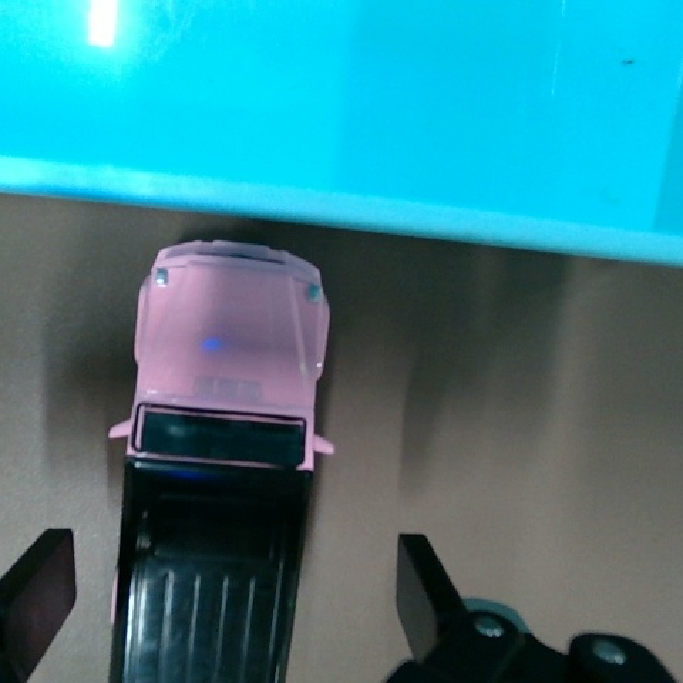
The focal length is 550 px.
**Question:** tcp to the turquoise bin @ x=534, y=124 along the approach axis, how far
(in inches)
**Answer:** 0.8

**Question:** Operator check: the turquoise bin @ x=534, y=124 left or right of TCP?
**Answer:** right

